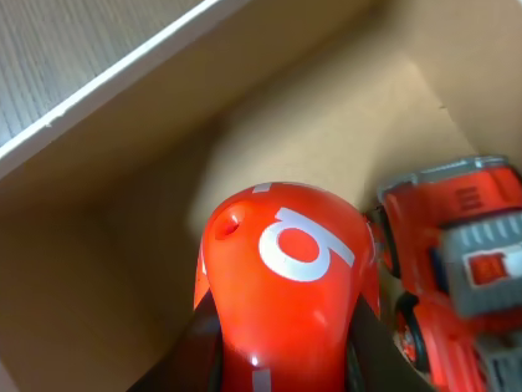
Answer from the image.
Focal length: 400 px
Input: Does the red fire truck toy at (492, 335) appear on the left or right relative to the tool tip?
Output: right
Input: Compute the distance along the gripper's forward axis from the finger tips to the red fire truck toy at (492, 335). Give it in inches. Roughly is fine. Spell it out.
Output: one inch
